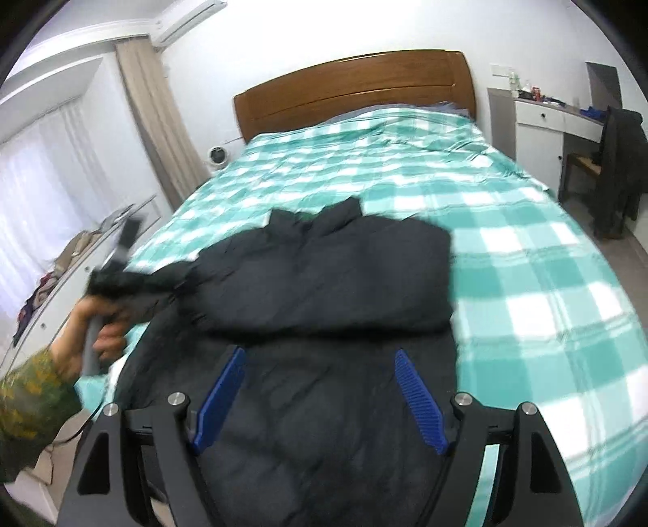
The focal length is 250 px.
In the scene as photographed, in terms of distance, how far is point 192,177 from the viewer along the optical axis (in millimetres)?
2241

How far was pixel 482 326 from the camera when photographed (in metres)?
0.289

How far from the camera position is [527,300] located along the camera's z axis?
0.939ft

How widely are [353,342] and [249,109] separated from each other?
7.189 ft

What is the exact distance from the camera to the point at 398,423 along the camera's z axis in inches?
7.54

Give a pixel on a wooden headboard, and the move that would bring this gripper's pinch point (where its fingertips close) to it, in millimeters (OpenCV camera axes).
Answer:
(357, 85), offset (279, -1450, 1275)

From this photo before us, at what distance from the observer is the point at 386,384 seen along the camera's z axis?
23.3cm

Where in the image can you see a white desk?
[547, 118]

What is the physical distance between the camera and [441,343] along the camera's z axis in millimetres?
249

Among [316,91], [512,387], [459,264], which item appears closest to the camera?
[512,387]

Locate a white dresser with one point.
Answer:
[81, 260]

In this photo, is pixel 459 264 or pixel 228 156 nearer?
pixel 459 264

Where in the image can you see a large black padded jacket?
[324,284]

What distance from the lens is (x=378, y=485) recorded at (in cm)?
14.3

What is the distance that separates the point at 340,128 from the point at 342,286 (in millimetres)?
1392

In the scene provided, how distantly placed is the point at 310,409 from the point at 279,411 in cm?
3.3

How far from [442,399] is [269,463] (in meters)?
0.198

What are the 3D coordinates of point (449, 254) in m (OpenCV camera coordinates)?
(0.195, -0.037, 0.335)

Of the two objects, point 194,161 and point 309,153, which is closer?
point 309,153

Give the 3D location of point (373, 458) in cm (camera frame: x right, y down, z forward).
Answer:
(4.8, 15.5, 17.3)

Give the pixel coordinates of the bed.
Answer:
[527, 284]

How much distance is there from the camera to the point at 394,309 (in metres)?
0.282
